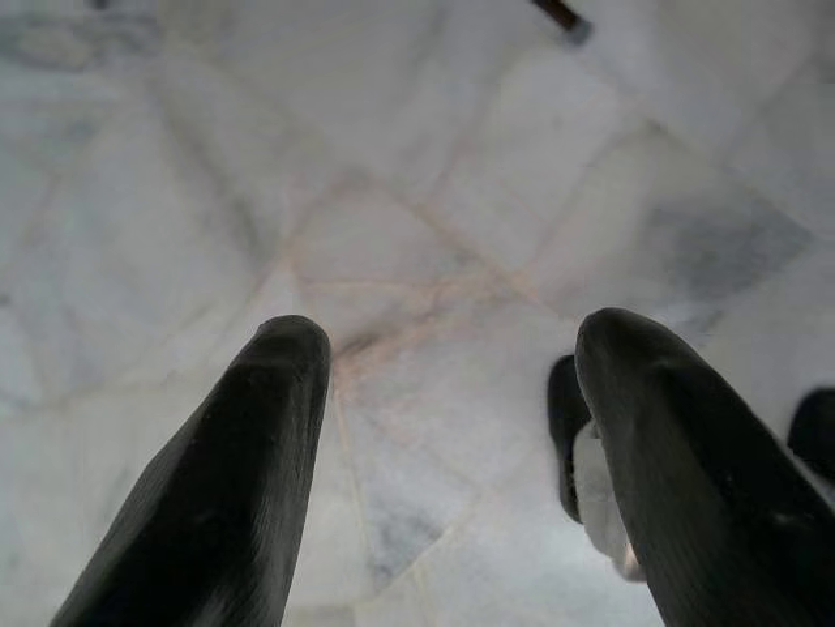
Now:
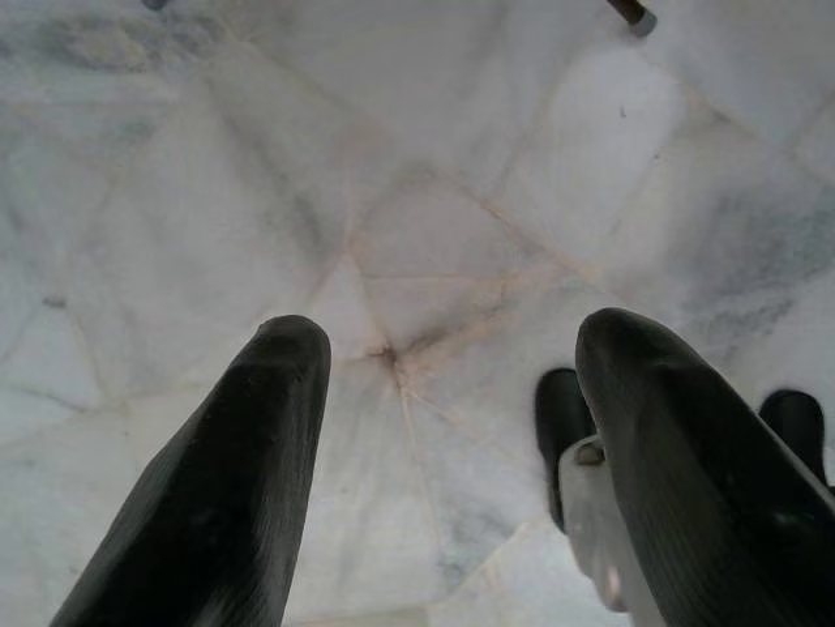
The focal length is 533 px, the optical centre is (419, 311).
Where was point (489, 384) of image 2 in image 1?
[420, 390]
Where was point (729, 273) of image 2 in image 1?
[659, 284]
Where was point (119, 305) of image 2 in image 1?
[61, 303]
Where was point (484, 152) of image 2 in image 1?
[421, 158]
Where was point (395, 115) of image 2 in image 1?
[335, 119]
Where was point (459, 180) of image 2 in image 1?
[395, 186]
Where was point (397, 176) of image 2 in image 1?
[334, 181]
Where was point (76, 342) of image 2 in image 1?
[18, 340]
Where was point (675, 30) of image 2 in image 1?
[614, 39]
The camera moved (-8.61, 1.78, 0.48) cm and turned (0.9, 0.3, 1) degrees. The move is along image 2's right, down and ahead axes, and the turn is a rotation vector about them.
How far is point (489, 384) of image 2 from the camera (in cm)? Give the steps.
Same point in image 1: (420, 390)
Lens distortion: small
With the camera's turn undone = (420, 390) rotated by (-0.9, -0.3, -1) degrees = (419, 399)
Shift in x = 419 - 489 = -70 px
Pixels from centre = 419 - 419 = 0 px
Depth = (focal length × move right - pixels from centre × move ahead) / shift = (533 × (-8.61) - 0 × 0.48) / (-70) = (-4589.13 - 0) / (-70) = -4589.13 / (-70) = 65.6 cm
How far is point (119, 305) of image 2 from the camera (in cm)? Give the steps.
Same point in image 1: (61, 303)
Lens distortion: small
With the camera's turn undone = (61, 303) rotated by (-0.9, -0.3, -1) degrees = (57, 318)
Shift in x = 57 - 119 = -62 px
Pixels from centre = 57 - 419 = -362 px
Depth = (focal length × move right - pixels from centre × move ahead) / shift = (533 × (-8.61) - (-362) × 0.48) / (-62) = (-4589.13 - (-173.76)) / (-62) = -4415.37 / (-62) = 71.2 cm
